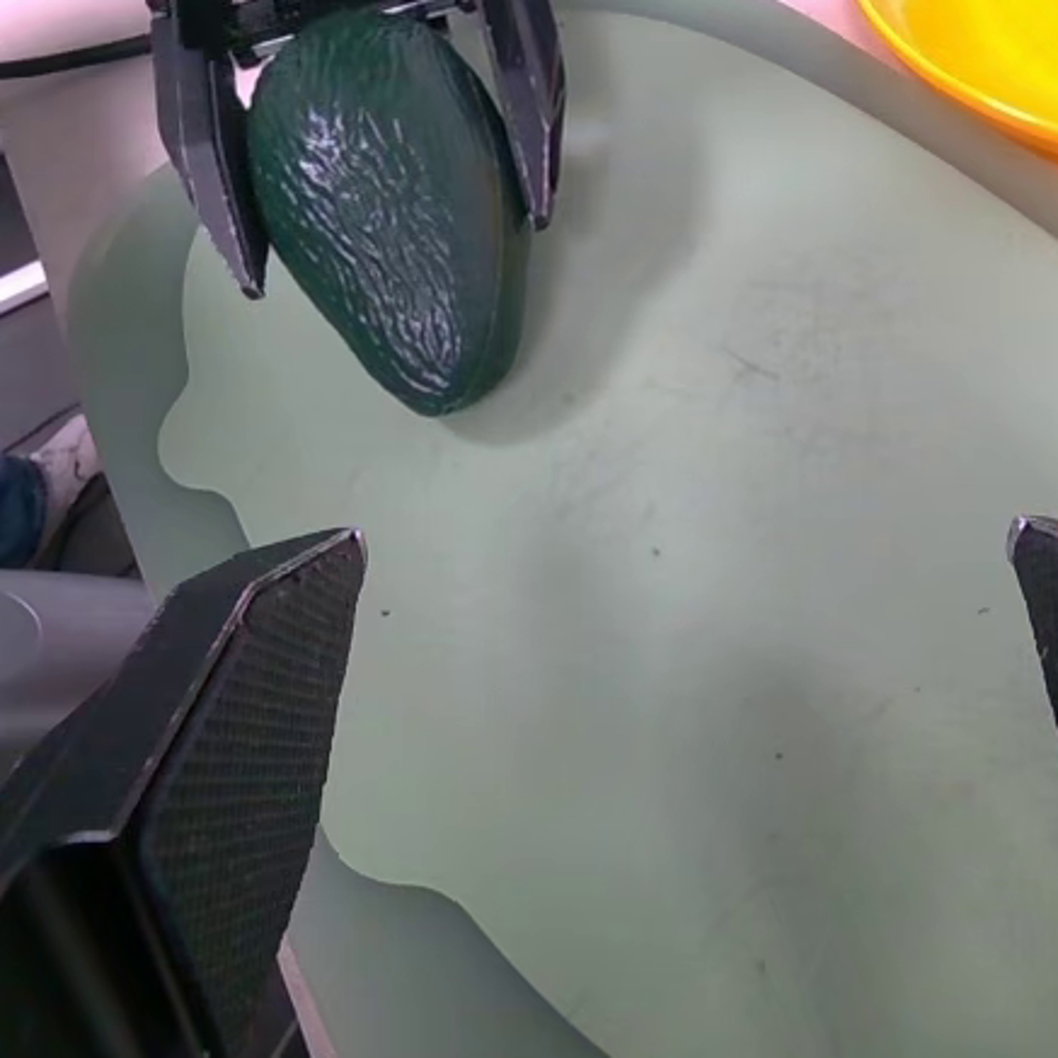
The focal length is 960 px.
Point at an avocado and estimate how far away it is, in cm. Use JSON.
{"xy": [381, 165], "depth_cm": 18.6}
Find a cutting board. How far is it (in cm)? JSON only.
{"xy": [693, 708], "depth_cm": 16.5}
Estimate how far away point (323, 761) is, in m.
0.087
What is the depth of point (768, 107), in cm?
24.0
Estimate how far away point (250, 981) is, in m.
0.069
